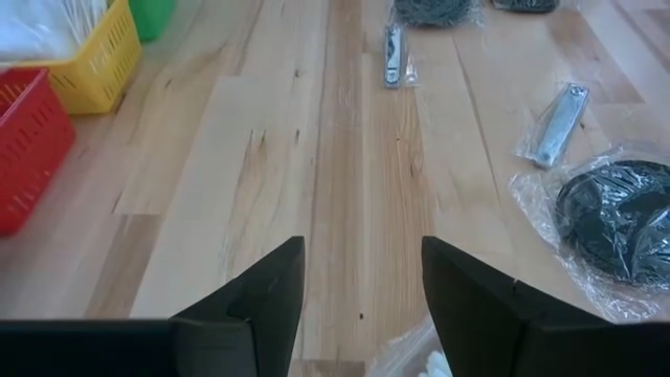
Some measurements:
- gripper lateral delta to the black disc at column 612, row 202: right by 5.9 inches
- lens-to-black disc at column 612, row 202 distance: 7.6 inches
